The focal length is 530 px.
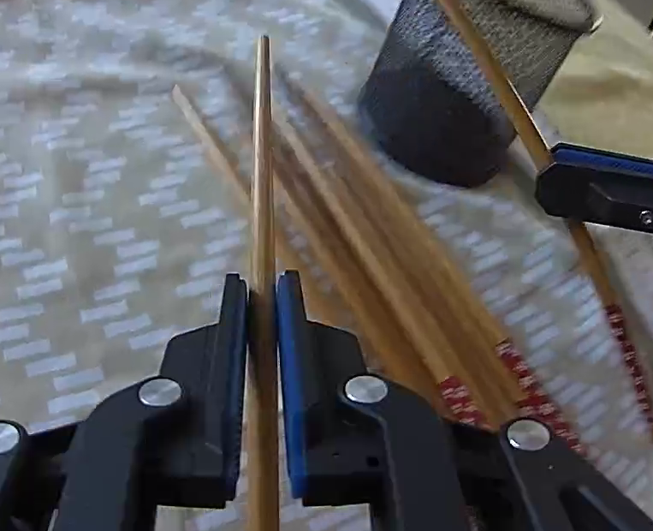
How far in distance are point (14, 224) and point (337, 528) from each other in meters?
0.15

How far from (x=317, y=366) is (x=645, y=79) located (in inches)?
17.82

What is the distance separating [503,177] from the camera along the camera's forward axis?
259mm

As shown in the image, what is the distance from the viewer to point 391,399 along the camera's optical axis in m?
0.08

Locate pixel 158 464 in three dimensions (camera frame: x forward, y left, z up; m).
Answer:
(0.072, 0.024, -0.031)

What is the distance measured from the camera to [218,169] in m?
0.21

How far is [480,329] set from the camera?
20.3 cm

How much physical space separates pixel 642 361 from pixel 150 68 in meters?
0.28

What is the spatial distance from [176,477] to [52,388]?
0.313 ft

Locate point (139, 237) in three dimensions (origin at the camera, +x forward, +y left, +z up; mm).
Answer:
(181, 67, 9)

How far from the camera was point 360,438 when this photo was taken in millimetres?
81

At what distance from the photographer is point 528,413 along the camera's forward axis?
0.619 ft

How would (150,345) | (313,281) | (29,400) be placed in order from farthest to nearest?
1. (313,281)
2. (150,345)
3. (29,400)

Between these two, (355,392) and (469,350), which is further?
(469,350)

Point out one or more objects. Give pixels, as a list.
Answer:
- wooden chopstick [264, 148]
- black mesh cup [432, 98]

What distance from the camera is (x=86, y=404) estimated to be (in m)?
0.14

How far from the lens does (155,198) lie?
7.56 inches

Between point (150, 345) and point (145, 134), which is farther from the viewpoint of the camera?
point (145, 134)
